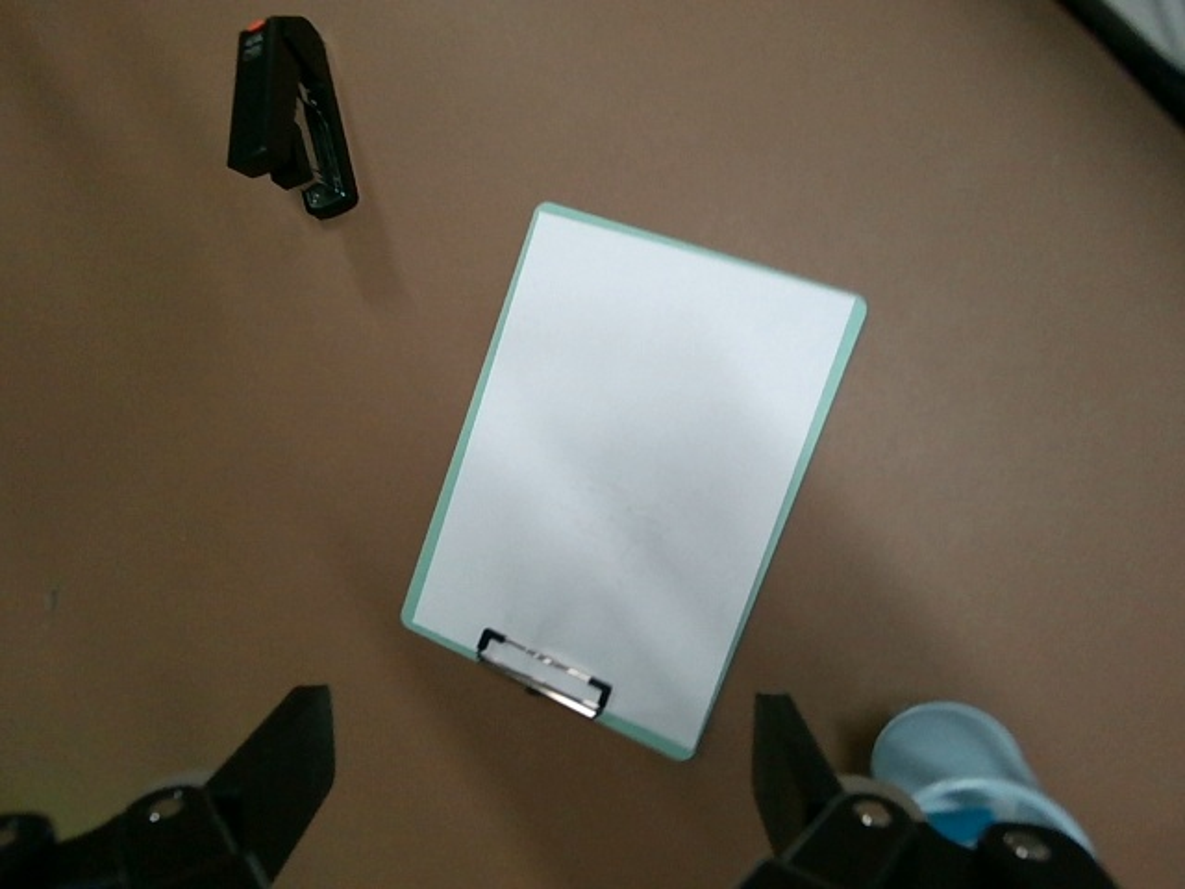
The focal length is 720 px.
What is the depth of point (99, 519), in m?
0.586
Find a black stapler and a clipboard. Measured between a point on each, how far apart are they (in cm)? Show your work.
Black stapler: pixel (289, 115), depth ≈ 46.0 cm
Clipboard: pixel (639, 486), depth ≈ 46.2 cm
Difference across the image ≈ 33.0 cm
Depth difference = 46.2 − 46.0 = 0.2 cm
Straight-line distance = √(difference across the image² + depth difference²) = √(33.0² + 0.2²) = 33.0 cm
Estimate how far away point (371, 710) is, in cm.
51.9
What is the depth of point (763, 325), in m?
0.441
